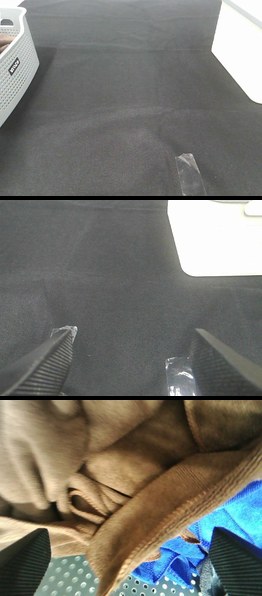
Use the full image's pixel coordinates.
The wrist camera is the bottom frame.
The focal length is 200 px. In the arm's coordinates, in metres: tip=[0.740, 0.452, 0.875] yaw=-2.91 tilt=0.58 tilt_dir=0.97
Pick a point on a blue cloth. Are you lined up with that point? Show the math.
Blue cloth: at (241, 510)
Where the gripper would land: (130, 542)
Gap right in the image ≈ 0.060 m
Gap up in the image ≈ -0.005 m (measured in the arm's xy plane; from this camera angle, the point appears above the landing spot)
Image right, in the arm's axes = (cos(yaw), sin(yaw)) = (cos(-2.91), sin(-2.91)) = (-0.973, -0.230)
Image up, in the arm's axes = (-sin(yaw), cos(yaw)) = (0.230, -0.973)
Move = gap right · image right + gap up · image up = 0.060 · (-0.973, -0.230) + (-0.005) · (0.230, -0.973) = (-0.060, -0.009) m
New position = tip + move = (0.740, 0.452) + (-0.060, -0.009) = (0.680, 0.443) m
Distance to move = √((-0.060)² + (-0.009)²) = 0.061 m
Lined up (within 0.02 m)? 0.061 ≥ 0.02, so no
